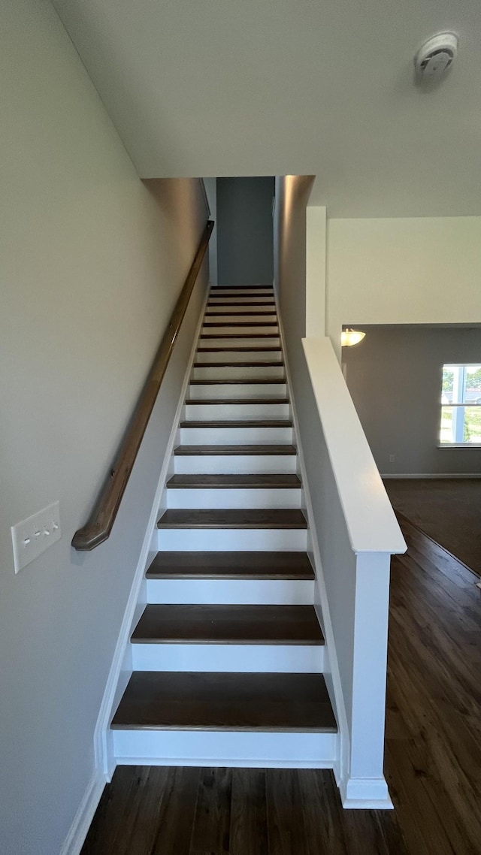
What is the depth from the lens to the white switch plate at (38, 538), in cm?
106.9
